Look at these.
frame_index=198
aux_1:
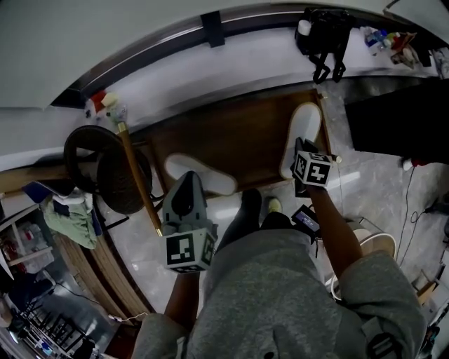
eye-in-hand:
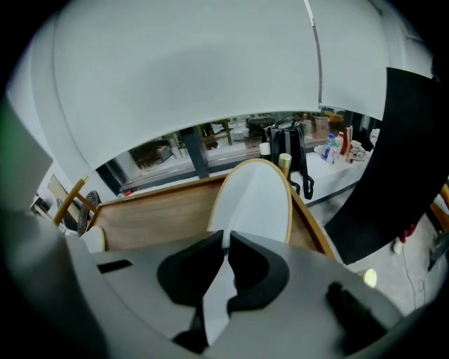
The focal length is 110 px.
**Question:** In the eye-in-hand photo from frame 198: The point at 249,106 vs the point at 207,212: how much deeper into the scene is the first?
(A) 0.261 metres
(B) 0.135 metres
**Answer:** (A) 0.261 metres

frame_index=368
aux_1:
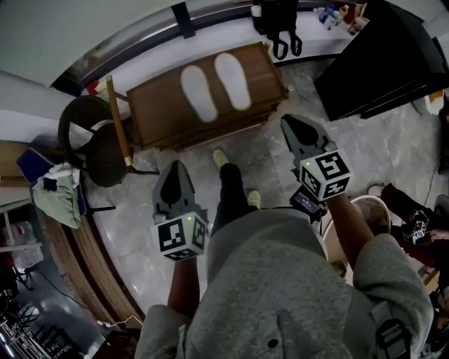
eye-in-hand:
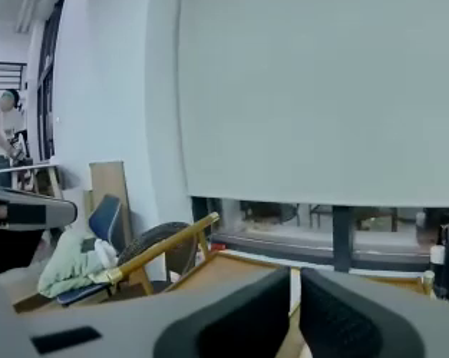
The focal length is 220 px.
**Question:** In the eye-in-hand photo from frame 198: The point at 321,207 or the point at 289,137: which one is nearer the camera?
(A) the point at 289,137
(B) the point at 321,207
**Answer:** (A) the point at 289,137

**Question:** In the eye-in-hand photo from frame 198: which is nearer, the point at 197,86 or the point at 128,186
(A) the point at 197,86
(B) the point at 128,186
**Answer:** (A) the point at 197,86

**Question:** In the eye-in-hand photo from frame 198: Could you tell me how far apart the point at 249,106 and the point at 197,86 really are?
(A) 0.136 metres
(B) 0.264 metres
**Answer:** (B) 0.264 metres

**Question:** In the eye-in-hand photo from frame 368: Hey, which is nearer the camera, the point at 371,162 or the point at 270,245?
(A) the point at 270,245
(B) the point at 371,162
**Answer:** (B) the point at 371,162

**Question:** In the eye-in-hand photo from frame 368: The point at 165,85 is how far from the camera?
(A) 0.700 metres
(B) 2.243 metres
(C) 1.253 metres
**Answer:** (C) 1.253 metres

